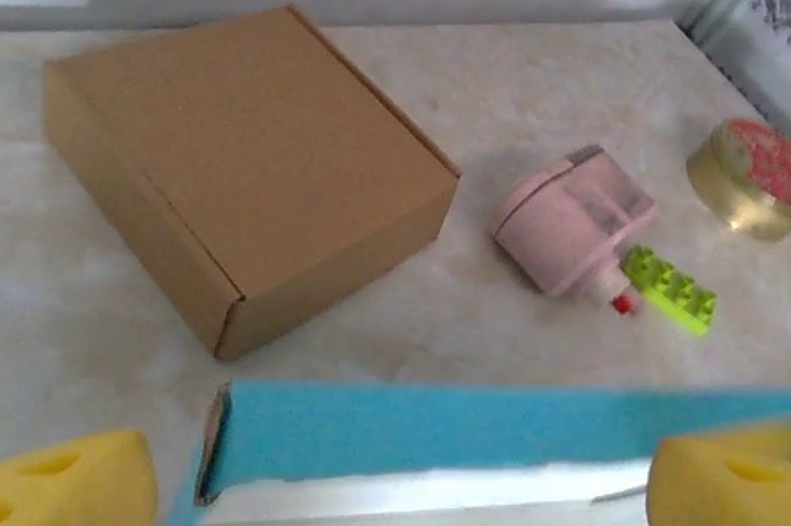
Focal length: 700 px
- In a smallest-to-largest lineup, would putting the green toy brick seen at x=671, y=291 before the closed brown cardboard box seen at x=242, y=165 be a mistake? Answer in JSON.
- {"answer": "no"}
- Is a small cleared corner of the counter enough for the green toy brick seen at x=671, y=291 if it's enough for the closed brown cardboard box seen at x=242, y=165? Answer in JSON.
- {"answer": "yes"}
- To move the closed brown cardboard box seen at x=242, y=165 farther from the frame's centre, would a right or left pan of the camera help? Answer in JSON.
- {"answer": "right"}
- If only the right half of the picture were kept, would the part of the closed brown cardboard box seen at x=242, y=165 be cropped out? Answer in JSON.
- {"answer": "yes"}
